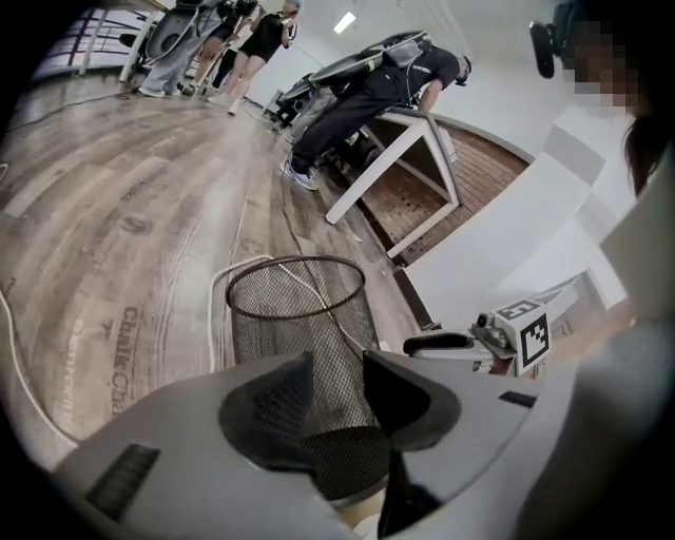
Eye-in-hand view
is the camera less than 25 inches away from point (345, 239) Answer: no
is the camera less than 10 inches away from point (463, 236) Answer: no
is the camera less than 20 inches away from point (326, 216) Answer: no
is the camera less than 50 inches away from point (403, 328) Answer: yes
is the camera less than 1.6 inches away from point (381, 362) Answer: no
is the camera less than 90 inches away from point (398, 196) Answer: yes
